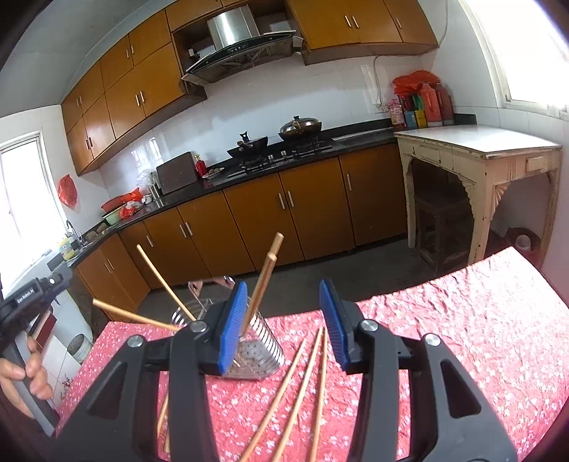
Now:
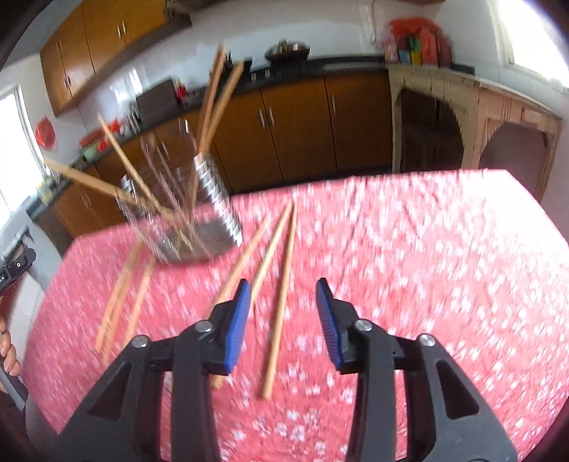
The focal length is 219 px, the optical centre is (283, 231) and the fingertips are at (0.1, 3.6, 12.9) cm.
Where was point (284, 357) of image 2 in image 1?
[321, 450]
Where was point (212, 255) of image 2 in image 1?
[259, 375]
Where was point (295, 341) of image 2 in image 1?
[329, 439]
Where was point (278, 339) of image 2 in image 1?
[317, 439]
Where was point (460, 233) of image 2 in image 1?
[461, 340]
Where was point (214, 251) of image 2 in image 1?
[260, 371]
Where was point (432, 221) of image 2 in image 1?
[440, 332]
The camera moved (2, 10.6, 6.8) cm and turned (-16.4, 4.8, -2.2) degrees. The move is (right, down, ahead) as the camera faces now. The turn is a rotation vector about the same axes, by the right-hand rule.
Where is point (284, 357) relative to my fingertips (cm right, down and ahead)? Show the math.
Same point in image 1: (321, 450)
Lens distortion: too large to triangulate
Estimated depth: about 17.4 cm
Right of the camera: about 0.0 cm
Down from the camera: about 11.3 cm
Offset = (right, down, depth) - fingertips = (0.0, 11.3, 17.4) - (0.1, 3.6, 12.9) = (-0.1, 7.7, 4.5) cm
Between the fingers? no
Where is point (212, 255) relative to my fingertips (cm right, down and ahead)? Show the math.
Same point in image 1: (259, 375)
Lens distortion: too large to triangulate
Estimated depth: about 27.6 cm
Right of the camera: about -9.4 cm
Down from the camera: about 3.1 cm
Offset = (right, down, depth) - fingertips = (-9.4, 3.1, 27.6) - (0.1, 3.6, 12.9) = (-9.5, -0.5, 14.7) cm
Between the fingers? no
